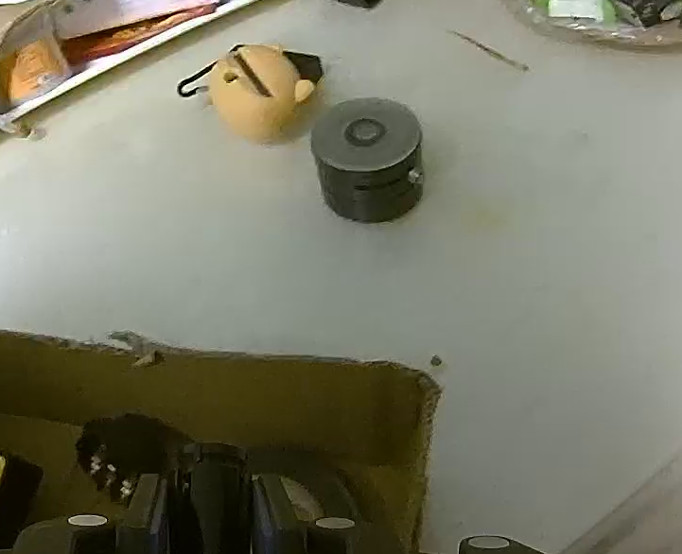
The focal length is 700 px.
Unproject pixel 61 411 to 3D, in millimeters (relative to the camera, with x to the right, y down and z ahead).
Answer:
(-126, 61, 299)

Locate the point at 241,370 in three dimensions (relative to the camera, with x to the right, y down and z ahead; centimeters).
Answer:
(-3.5, 3.3, 24.8)

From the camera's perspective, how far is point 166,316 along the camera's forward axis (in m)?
0.357

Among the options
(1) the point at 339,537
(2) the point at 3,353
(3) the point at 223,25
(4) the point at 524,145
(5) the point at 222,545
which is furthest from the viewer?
(3) the point at 223,25

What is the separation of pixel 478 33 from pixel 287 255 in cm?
24.1

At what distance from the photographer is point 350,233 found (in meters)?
0.379

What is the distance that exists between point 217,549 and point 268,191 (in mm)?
307

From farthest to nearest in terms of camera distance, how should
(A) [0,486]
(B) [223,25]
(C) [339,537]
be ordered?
1. (B) [223,25]
2. (A) [0,486]
3. (C) [339,537]

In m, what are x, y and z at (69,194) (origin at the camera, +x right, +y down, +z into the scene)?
(-0.172, -0.055, 0.430)

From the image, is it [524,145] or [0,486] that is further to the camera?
[524,145]

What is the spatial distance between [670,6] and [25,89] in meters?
0.473

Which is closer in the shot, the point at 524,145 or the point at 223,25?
the point at 524,145

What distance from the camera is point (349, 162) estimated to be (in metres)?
0.357

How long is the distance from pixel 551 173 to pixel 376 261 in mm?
119

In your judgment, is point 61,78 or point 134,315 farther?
point 61,78

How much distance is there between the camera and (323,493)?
262mm

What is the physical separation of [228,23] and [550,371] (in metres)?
0.380

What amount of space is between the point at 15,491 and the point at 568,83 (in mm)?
401

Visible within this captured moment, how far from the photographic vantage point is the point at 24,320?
36.6 centimetres

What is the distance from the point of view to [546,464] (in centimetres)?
28.5

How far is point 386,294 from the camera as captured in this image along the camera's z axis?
0.350m

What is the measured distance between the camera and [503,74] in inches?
17.95

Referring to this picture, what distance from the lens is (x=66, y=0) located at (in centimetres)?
46.3
